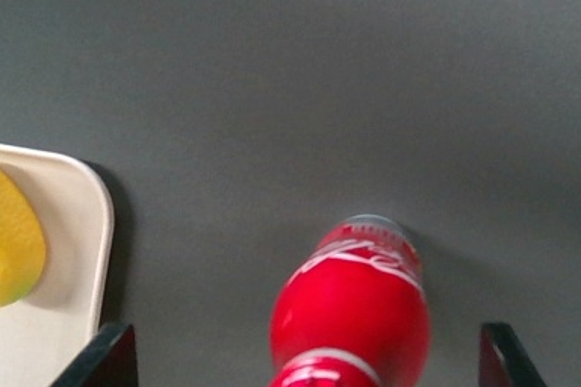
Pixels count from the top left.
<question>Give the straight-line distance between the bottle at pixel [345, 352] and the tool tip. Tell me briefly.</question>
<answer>From the end effector fingertips to the bottle at pixel [345, 352] it is 3 centimetres.</answer>
